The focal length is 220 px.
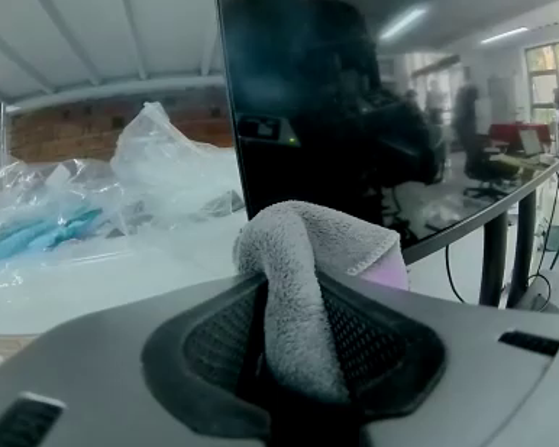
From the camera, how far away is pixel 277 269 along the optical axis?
4.22 inches

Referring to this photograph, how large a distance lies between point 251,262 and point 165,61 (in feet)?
2.075

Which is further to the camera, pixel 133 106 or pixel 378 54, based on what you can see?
pixel 133 106

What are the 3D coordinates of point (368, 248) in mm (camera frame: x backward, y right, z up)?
(-126, 52, -16)

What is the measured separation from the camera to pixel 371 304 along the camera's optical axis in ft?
0.275

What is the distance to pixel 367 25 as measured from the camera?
9.0 centimetres

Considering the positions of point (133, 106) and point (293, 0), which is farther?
point (133, 106)

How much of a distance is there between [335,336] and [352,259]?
0.043 m

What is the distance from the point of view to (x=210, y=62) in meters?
0.507

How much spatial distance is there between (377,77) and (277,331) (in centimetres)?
15.0

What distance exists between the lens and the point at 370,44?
0.311 feet

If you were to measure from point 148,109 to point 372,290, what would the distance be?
0.283 meters

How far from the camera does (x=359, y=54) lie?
9.6 cm

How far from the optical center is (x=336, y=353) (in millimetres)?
104

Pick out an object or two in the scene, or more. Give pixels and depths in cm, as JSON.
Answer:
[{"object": "clamped cloth", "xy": [294, 277], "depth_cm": 10.5}]

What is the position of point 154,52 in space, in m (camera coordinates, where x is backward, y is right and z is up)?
(-0.400, -0.326, 0.405)

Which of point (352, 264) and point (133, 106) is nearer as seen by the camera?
point (352, 264)

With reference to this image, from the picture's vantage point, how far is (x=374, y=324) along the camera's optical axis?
0.254 feet
